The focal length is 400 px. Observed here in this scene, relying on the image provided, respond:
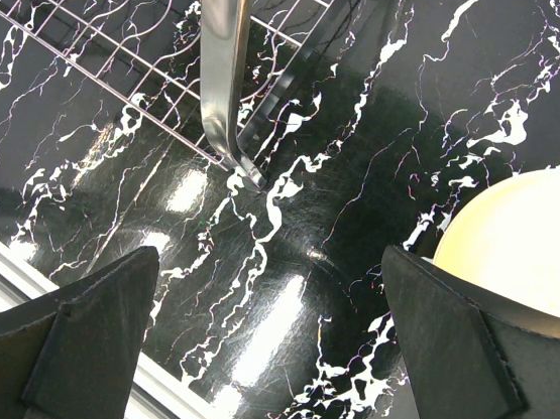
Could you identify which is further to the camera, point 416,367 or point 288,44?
point 288,44

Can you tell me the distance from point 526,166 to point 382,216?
0.127 meters

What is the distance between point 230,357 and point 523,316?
1.007 ft

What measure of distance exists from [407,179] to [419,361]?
0.254 metres

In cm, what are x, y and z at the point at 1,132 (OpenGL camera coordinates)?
(-29.0, 8.0, -40.2)

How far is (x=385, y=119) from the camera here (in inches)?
13.97

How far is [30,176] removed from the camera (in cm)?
39.3

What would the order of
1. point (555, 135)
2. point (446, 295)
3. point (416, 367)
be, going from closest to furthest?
point (446, 295), point (416, 367), point (555, 135)

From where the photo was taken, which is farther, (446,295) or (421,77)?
(421,77)

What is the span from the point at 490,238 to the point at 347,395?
0.579ft

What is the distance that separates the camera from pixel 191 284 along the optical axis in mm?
362

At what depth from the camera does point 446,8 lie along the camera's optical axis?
14.09 inches

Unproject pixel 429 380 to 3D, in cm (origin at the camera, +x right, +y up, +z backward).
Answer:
(4.0, -4.6, -10.7)

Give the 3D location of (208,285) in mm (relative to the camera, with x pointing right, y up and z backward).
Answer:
(-65, -69, -360)

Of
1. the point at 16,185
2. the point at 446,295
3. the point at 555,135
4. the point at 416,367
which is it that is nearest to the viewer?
the point at 446,295

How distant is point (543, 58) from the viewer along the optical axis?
0.343m

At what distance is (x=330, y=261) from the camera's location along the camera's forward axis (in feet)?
1.144

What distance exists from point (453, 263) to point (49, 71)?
0.430m

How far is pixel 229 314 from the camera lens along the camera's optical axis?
0.355 m

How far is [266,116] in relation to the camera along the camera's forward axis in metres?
0.368

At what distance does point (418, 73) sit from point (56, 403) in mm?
363

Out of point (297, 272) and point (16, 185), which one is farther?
point (16, 185)

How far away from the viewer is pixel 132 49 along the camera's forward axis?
39.2cm
